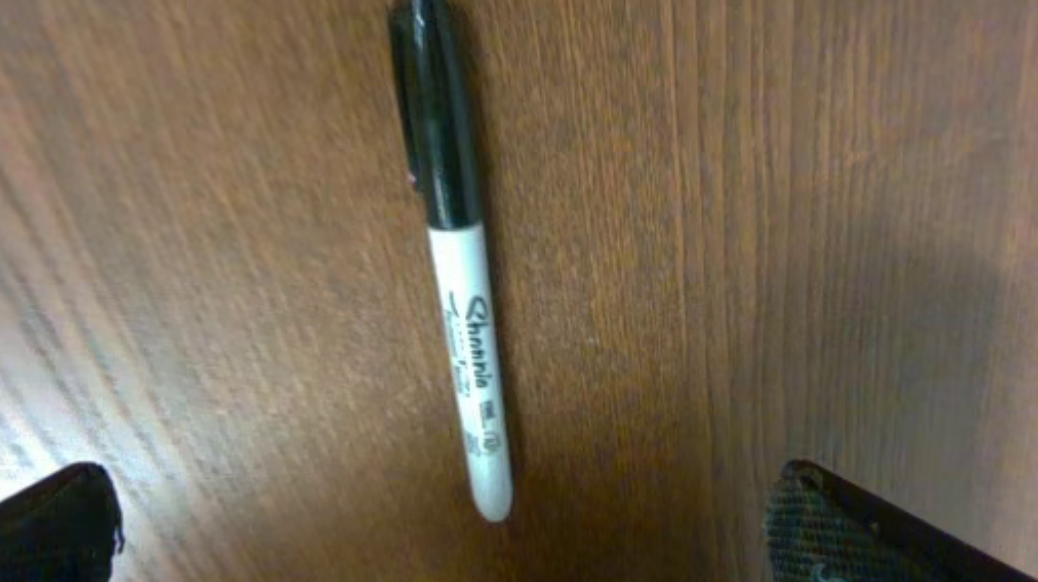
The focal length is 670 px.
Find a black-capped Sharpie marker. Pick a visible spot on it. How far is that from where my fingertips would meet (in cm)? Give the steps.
Where the fingertips would meet: at (445, 495), depth ≈ 9.5 cm
Black-capped Sharpie marker: at (429, 70), depth ≈ 14.0 cm
Ahead = object depth − fingertip depth = 14.0 − 9.5 = 4.5 cm
Right of the fingertips ≈ -0.4 cm
Down from the fingertips ≈ -7.3 cm
Straight-line distance = √(ahead² + right² + down²) = √(4.5² + (-0.4)² + (-7.3)²) = 8.6 cm
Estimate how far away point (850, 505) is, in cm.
7.8
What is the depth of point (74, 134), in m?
0.138
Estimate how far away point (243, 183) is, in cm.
14.9
